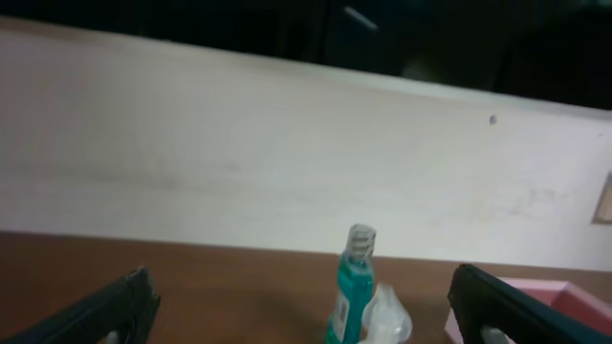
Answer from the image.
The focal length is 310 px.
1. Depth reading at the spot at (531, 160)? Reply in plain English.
From where the picture was taken, the spot at (531, 160) is about 69.0 centimetres away.
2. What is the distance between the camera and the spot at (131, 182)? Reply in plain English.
The distance from the camera to the spot at (131, 182) is 59.7 centimetres.
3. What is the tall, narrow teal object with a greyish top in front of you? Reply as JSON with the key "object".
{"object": "bottle"}
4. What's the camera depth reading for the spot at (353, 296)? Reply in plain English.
The camera depth at the spot at (353, 296) is 35.4 centimetres.
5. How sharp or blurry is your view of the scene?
Somewhat blurry
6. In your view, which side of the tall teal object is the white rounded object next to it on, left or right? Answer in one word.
Right
